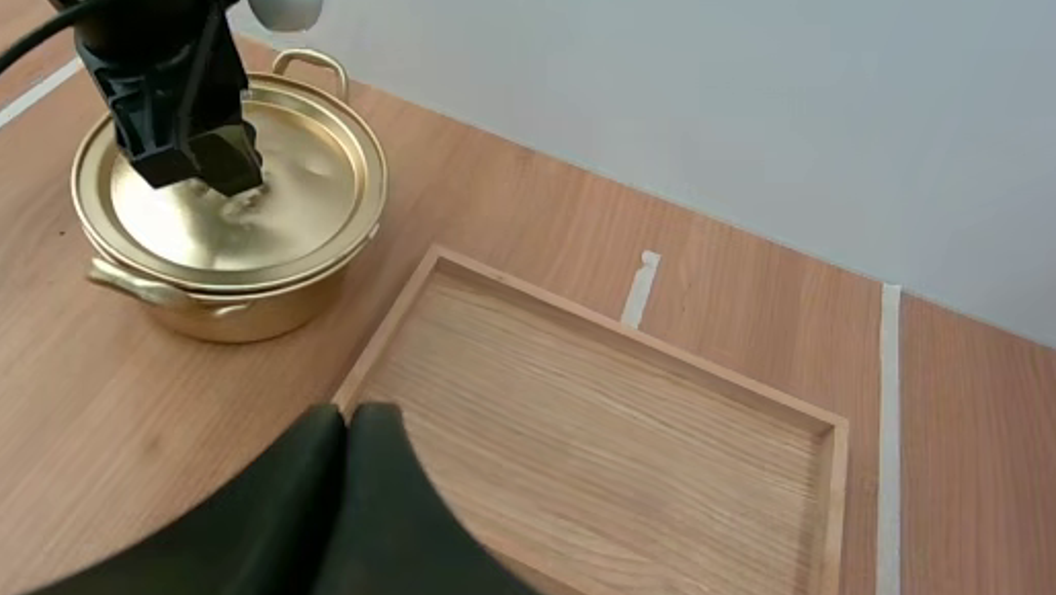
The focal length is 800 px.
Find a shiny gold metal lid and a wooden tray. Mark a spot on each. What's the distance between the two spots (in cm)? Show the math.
Shiny gold metal lid: pixel (269, 236), depth ≈ 41.1 cm
Wooden tray: pixel (648, 483), depth ≈ 41.5 cm
Gap across the image ≈ 23.6 cm
Depth gap = 41.5 - 41.1 = 0.4 cm
Straight-line distance = √(gap across the image² + depth gap²) = √(23.6² + 0.4²) = 23.6 cm
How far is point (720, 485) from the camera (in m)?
0.419
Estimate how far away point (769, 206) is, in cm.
54.8
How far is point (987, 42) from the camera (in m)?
0.423
